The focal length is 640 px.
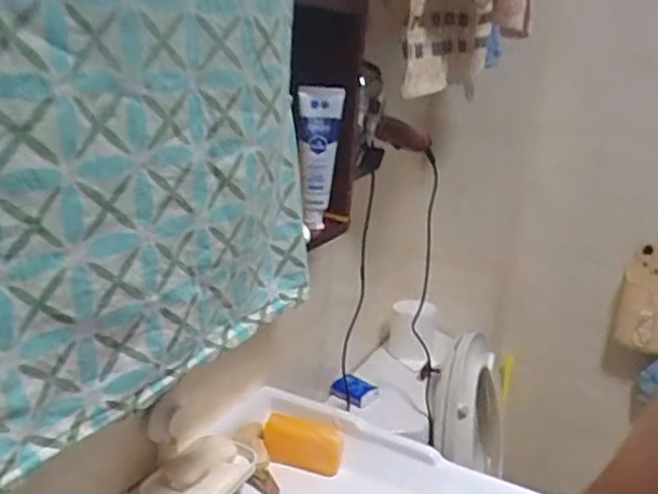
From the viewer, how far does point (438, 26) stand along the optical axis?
2.860 ft

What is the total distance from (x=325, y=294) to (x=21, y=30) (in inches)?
32.33

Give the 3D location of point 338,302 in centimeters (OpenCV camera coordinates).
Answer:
(1.6, 9.9, 113.9)

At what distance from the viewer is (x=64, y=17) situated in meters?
0.34

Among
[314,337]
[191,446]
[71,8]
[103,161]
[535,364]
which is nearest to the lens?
[71,8]

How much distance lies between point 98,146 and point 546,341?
4.486ft

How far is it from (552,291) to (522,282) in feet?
0.34

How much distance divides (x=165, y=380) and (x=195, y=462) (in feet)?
1.01

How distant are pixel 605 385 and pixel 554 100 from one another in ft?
2.59

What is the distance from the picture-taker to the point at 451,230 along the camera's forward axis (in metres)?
1.19

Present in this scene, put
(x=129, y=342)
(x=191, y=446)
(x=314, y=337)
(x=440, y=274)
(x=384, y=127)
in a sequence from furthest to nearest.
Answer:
(x=440, y=274), (x=314, y=337), (x=384, y=127), (x=191, y=446), (x=129, y=342)

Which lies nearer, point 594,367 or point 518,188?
point 518,188

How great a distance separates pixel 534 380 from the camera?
5.176 feet

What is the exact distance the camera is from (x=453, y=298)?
1319mm

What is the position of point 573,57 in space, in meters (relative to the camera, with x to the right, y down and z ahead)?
(0.477, -0.370, 1.243)

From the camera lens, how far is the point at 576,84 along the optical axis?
4.147 ft

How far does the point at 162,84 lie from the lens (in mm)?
404

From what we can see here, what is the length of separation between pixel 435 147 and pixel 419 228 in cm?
39.9

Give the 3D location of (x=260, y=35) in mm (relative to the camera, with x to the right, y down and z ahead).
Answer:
(-50, -155, 466)

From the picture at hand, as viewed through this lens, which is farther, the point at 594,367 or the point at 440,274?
the point at 594,367

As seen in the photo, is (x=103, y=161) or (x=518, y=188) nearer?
(x=103, y=161)

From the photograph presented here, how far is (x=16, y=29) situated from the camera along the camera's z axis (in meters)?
0.31

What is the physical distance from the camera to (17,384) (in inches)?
14.08
